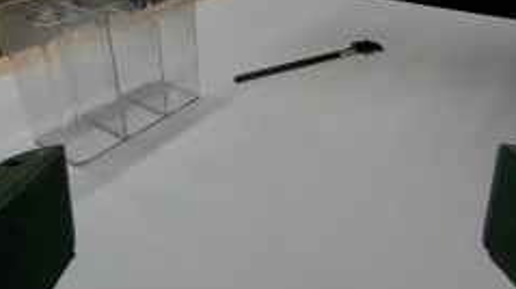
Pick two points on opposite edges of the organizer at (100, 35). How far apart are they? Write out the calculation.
True size: about 13.2 cm
Edges: (18, 90), (195, 42)
Apparent size = sqrt((195 - 18)^2 + (90 - 42)^2) = 183 px
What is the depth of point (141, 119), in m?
0.350
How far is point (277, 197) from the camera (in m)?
0.288
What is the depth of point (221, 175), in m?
0.307
